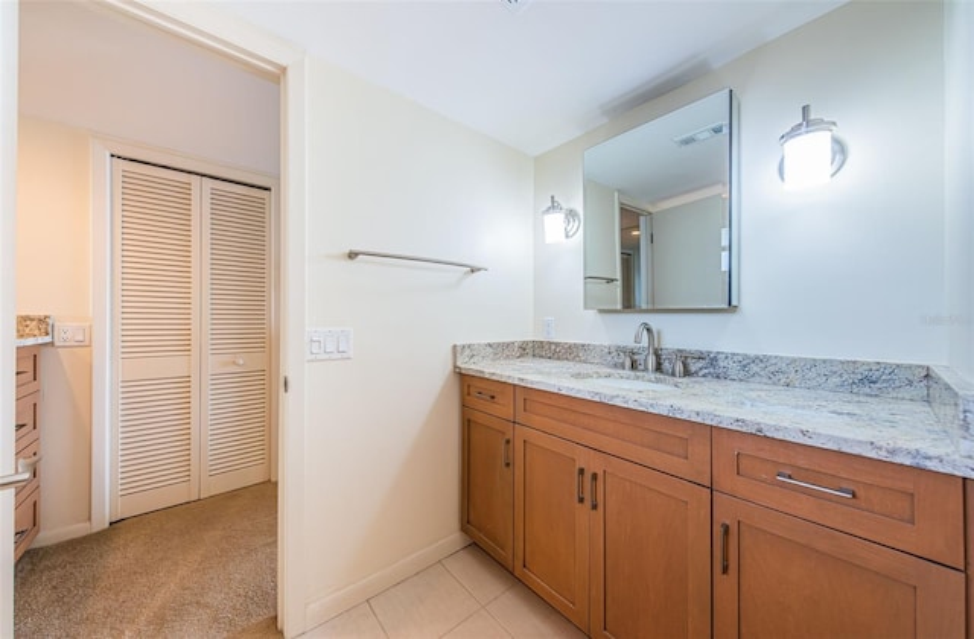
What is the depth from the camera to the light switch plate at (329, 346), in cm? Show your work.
Edges: (307, 344), (352, 344)
Actual size across the line of sight ≈ 18.2 cm
Size in pixels = 352 - 307 = 45 px
Focal length ≈ 360 px
Depth = focal length · actual size / size in pixels = 360 · 18.2 / 45 = 145.6 cm
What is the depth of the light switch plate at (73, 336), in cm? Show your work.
Edges: (52, 335), (90, 335)
Actual size across the line of sight ≈ 20.2 cm
Size in pixels = 90 - 52 = 38 px
Depth = focal length · actual size / size in pixels = 360 · 20.2 / 38 = 191.4 cm
